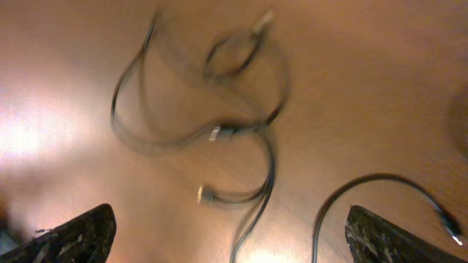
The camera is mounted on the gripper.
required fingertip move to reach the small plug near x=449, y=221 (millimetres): right by 298; down by 177; forward by 173
